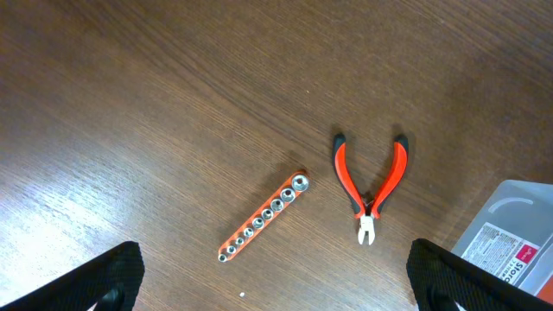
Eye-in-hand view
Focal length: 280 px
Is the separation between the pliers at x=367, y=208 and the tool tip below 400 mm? Yes.
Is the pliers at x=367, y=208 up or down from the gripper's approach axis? Down.
